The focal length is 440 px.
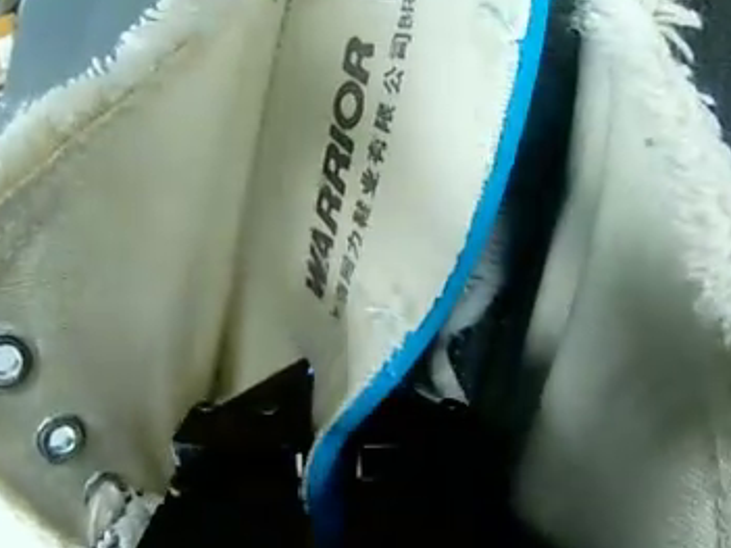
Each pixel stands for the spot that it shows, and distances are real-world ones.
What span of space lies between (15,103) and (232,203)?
33.9 cm

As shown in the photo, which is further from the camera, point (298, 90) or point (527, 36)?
point (298, 90)

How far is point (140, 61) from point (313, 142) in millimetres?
39

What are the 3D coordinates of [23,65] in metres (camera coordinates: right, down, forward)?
(-0.285, -0.164, 0.253)

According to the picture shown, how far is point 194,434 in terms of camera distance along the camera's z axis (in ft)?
0.255

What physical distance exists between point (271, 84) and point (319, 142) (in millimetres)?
19

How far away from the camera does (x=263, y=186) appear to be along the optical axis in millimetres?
96

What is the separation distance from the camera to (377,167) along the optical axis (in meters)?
0.077

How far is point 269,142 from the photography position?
93 mm

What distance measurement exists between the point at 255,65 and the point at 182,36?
2.2 centimetres

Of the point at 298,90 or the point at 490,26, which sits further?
the point at 298,90

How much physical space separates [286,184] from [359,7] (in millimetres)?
41

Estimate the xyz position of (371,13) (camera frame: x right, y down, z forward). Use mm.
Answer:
(2, -48, 71)

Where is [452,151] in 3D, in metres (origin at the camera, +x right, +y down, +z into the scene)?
(0.014, -0.019, 0.067)

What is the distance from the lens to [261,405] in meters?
0.088

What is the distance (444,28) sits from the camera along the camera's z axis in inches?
2.49

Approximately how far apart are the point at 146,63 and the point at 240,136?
1.22 inches

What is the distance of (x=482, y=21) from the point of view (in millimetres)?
59

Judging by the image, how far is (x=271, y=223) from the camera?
97 millimetres

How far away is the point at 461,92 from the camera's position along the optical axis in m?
0.064
